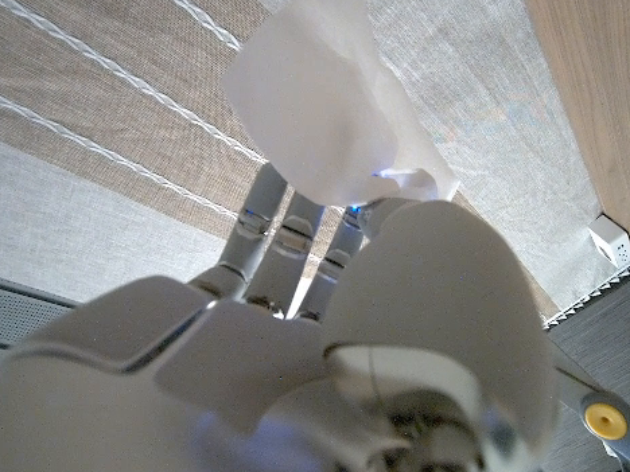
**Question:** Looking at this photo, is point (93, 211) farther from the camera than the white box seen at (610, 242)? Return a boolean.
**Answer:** false

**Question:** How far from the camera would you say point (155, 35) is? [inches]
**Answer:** 13.0 in

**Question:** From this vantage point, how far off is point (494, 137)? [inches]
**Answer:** 19.8 in

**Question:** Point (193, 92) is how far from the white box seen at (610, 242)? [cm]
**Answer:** 89.2 cm

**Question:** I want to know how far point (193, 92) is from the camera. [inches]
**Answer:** 14.3 in

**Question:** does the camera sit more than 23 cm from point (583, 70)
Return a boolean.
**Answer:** true

